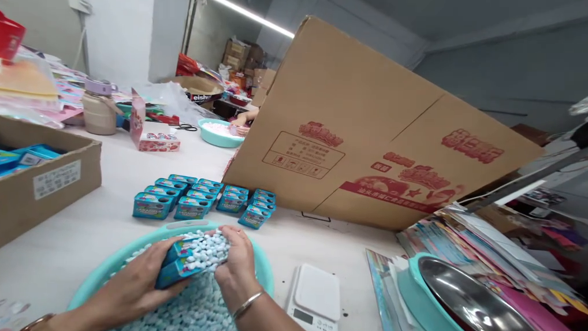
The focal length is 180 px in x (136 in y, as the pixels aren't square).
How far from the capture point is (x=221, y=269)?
0.286 m

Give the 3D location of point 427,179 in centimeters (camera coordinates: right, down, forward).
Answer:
(51.5, 7.0, 72.0)

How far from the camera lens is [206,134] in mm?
994

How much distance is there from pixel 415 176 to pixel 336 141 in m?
0.378

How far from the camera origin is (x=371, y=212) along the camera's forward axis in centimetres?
85.0

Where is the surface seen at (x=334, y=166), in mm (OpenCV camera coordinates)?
(142, 5, 643)

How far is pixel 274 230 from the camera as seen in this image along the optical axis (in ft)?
2.081

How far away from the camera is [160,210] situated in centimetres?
47.1

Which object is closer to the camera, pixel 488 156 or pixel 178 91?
pixel 488 156

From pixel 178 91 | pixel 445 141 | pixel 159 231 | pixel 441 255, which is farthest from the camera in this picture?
pixel 178 91

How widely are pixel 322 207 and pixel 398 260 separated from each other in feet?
1.281

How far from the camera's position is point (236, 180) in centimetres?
66.7

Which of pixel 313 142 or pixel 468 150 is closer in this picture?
pixel 313 142

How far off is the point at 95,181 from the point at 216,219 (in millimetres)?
359

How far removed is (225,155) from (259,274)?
2.494ft

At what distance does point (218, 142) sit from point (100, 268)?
0.819m

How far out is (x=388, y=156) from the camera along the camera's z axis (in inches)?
24.71

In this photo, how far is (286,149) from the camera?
58.0cm

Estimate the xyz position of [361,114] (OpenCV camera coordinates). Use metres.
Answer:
(0.188, -0.186, 0.517)

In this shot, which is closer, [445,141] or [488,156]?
[445,141]

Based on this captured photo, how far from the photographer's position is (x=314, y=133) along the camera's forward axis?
0.551 m

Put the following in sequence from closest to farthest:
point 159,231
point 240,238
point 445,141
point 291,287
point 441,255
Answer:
1. point 240,238
2. point 159,231
3. point 291,287
4. point 445,141
5. point 441,255

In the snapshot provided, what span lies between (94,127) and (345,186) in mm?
1046
